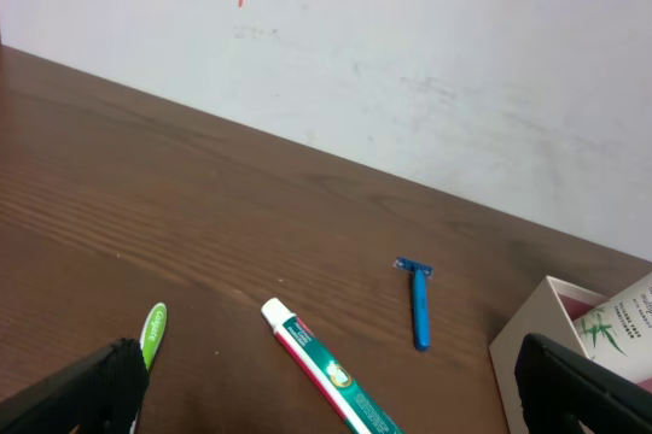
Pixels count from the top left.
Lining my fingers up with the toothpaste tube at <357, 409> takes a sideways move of 24 millimetres to the right.
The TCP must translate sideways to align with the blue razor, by 103 millimetres to the right.
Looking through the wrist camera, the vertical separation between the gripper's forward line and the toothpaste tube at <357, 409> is 150 millimetres down.
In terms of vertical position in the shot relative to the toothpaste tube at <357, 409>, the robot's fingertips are further up.
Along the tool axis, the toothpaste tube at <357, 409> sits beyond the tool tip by 102 millimetres.
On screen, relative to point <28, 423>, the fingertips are higher.
